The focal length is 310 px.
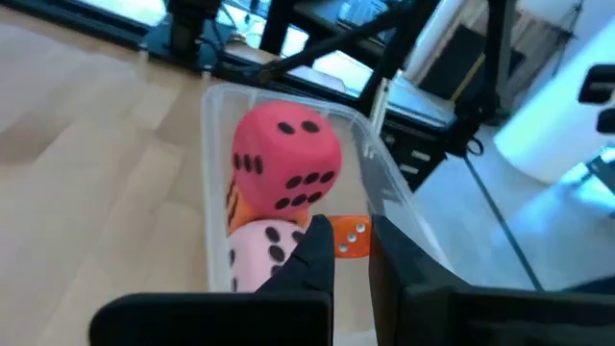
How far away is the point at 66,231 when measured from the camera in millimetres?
304

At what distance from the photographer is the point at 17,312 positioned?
0.249 meters

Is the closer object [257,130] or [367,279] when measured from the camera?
[367,279]

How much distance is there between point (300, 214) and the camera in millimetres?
323

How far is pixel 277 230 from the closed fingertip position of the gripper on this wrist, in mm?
184

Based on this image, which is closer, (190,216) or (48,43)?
(190,216)

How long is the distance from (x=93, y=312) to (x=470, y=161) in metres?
2.707

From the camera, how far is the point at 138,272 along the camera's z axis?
305mm

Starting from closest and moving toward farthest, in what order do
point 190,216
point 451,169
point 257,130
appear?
point 257,130
point 190,216
point 451,169

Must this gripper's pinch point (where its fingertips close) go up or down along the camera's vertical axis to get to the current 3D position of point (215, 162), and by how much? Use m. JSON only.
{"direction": "up", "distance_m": 0.030}

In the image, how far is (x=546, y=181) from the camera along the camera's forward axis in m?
2.756

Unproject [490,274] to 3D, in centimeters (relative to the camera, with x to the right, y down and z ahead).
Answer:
(97.0, 52.4, 166.1)

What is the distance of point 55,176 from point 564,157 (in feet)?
10.666

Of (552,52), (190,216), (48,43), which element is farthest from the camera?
(552,52)

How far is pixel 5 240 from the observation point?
0.910 ft

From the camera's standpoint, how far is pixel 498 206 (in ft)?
7.218

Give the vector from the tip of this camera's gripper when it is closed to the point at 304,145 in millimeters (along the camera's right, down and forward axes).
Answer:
(-16, -46, 155)

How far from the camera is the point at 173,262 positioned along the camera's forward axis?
326 millimetres

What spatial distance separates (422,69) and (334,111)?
3297 millimetres

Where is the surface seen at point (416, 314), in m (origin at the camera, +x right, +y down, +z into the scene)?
(0.018, 0.023, 0.051)

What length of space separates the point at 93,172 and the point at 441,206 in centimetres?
189.5

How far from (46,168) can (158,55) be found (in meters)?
0.289

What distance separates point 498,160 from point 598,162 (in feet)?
2.920

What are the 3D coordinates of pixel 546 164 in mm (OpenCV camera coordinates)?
(2023, -105, 2641)

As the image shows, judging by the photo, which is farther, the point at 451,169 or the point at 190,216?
the point at 451,169

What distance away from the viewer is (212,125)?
26.6 centimetres

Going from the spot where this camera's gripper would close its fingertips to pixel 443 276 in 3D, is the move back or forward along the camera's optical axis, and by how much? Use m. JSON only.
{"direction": "back", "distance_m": 0.044}
